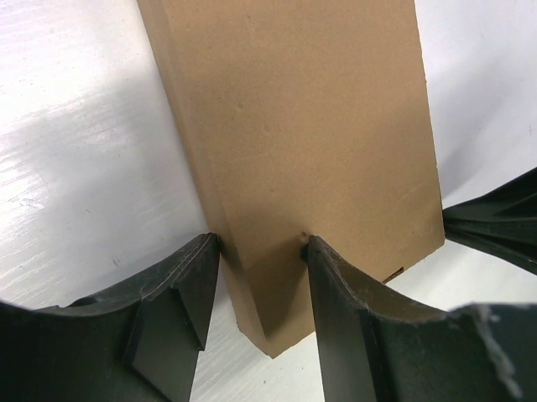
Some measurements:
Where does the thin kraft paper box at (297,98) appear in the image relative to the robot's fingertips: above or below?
Above
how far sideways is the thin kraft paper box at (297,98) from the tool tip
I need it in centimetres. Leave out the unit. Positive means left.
-1.6
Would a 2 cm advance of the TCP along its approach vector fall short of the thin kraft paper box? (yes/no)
Yes
